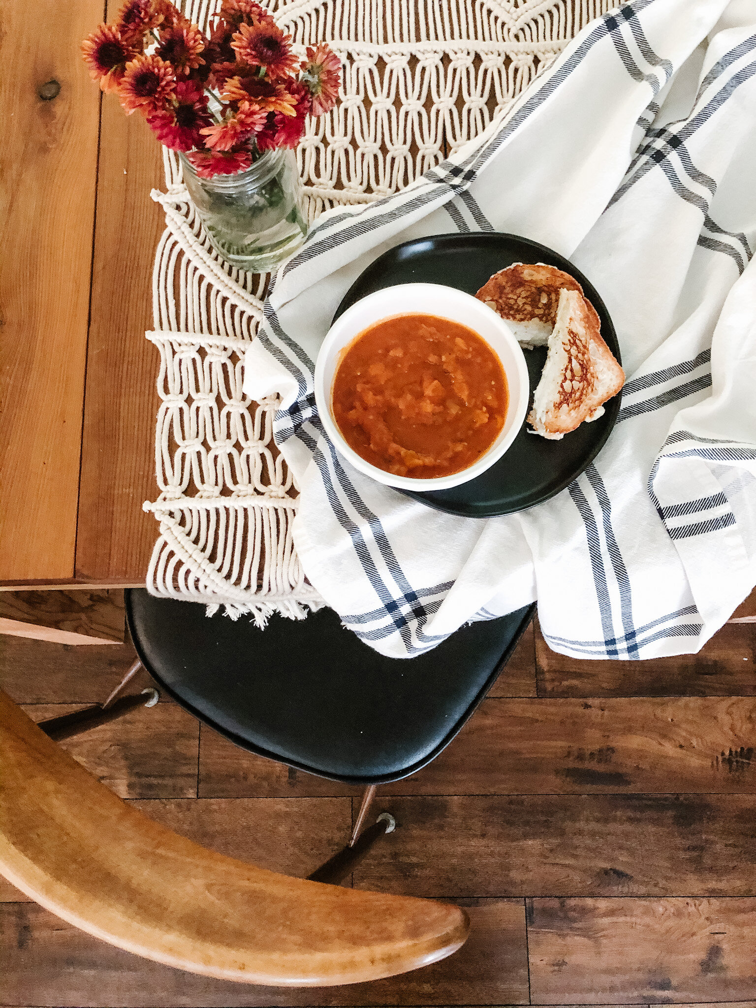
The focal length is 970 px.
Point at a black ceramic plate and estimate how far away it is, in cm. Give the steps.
Location: (527, 450)
Endpoints: (447, 236), (543, 500)
Size in the image = √((543 - 447)² + (500 - 236)²) = 281 px
Actual size ≈ 21.5 cm
Depth = focal length × actual size / size in the image = 970 × 21.5 / 281 = 74.2 cm
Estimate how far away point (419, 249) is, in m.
0.758
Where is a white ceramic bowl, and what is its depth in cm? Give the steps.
Location: (442, 309)
Endpoints: (325, 340), (528, 398)
Size in the image = √((528 - 325)² + (398 - 340)²) = 211 px
Actual size ≈ 15.5 cm
Depth = focal length × actual size / size in the image = 970 × 15.5 / 211 = 71.3 cm
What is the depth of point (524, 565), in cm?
74.4
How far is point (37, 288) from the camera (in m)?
0.786
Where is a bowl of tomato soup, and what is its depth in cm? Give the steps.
Location: (422, 386)
Endpoints: (319, 356), (524, 416)
Size in the image = √((524 - 319)² + (416 - 356)²) = 214 px
Actual size ≈ 15.9 cm
Depth = focal length × actual size / size in the image = 970 × 15.9 / 214 = 72.1 cm
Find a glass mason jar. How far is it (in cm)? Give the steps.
Location: (252, 211)
Endpoints: (180, 154), (299, 247)
Size in the image = √((299 - 180)² + (247 - 154)²) = 151 px
Actual size ≈ 11.0 cm
Depth = focal length × actual size / size in the image = 970 × 11.0 / 151 = 70.7 cm
